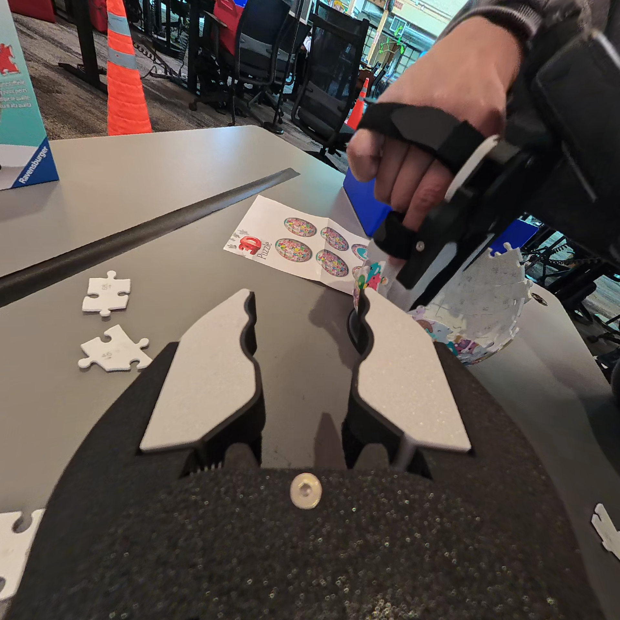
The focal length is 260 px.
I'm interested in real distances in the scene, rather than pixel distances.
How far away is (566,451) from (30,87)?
55.5 cm

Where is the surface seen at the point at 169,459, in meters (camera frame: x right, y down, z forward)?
(-0.031, 0.033, 0.058)

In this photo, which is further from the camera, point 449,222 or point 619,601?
point 619,601

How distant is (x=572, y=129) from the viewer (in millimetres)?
115

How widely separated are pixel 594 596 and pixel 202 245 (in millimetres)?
288

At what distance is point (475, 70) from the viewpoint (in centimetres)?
15.5

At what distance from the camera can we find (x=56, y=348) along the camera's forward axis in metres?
0.154

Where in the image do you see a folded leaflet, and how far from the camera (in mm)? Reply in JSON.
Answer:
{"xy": [295, 241], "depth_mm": 325}

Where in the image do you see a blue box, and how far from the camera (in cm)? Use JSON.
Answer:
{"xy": [365, 204], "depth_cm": 42.3}

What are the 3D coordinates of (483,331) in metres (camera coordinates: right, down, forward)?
(0.141, 0.017, 0.212)

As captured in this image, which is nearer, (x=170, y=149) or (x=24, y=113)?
(x=24, y=113)

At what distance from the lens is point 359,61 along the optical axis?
1.574 metres

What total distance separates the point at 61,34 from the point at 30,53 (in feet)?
3.103

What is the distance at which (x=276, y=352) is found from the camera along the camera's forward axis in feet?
0.682

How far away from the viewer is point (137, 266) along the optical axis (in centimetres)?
21.4

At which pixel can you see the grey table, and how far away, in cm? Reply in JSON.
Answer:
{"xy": [168, 168], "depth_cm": 33.2}

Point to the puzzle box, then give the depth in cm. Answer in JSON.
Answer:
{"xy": [20, 117], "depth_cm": 20.1}

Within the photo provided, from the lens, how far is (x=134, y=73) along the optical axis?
1.287 meters

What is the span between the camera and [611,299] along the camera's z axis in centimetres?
311.2

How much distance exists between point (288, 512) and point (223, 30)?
3.038 m

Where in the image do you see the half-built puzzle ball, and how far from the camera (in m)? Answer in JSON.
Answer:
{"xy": [483, 302], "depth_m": 0.234}

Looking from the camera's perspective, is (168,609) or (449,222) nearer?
(168,609)
